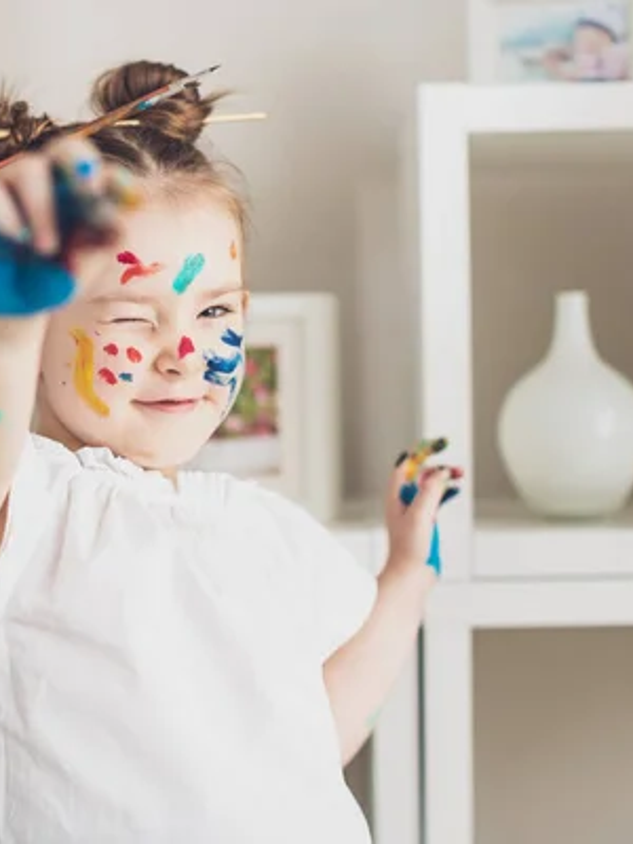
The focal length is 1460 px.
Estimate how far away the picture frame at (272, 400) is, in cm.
145.6
